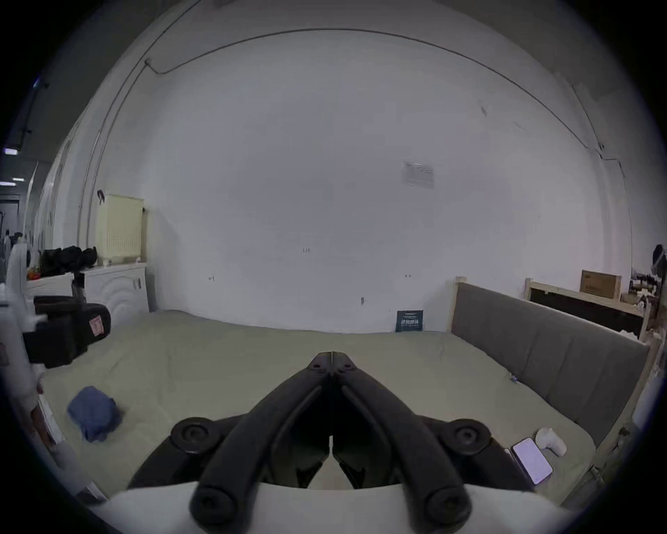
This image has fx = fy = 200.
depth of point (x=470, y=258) 1.133 m.
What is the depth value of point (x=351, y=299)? 1.156 m.
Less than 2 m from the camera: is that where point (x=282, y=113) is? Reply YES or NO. YES.
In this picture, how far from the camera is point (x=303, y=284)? 1.149 m.
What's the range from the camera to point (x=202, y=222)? 1.114 m.
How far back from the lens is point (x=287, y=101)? 1.034 m.
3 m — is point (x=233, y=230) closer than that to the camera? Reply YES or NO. YES.
